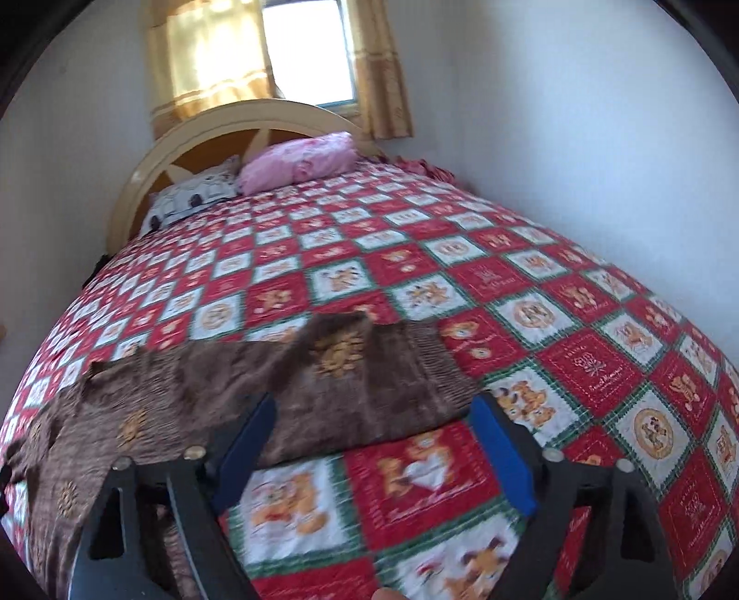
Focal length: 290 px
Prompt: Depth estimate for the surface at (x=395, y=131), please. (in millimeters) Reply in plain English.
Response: The surface at (x=395, y=131) is at a depth of 1414 millimeters.

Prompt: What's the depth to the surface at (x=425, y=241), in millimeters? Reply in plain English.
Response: The range from the camera to the surface at (x=425, y=241) is 457 millimeters.

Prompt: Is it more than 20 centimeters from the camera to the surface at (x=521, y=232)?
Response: yes

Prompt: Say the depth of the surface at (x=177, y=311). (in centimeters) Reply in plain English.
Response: The distance from the camera to the surface at (x=177, y=311) is 39.5 centimeters.

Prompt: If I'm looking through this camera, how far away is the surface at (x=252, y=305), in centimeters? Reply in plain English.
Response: Measured from the camera, the surface at (x=252, y=305) is 37.2 centimeters away.

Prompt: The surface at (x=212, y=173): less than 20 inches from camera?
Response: no

